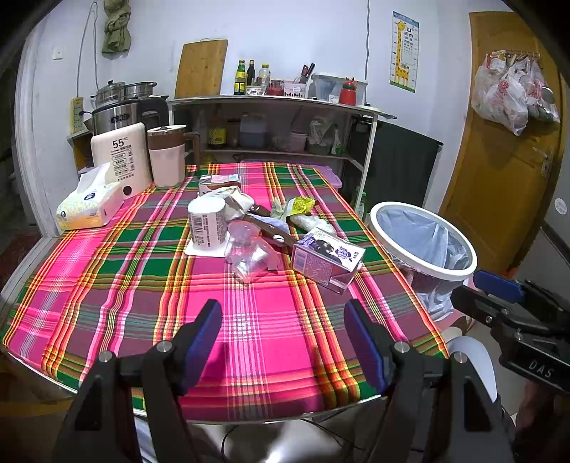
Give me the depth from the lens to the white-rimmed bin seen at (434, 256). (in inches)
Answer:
16.5 in.
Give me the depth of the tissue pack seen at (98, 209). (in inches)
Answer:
10.9 in.
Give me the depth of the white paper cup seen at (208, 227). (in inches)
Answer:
9.8 in.
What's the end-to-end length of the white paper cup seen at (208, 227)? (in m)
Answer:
0.068 m.
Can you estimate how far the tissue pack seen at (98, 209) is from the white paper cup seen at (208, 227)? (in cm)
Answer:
23.5 cm.
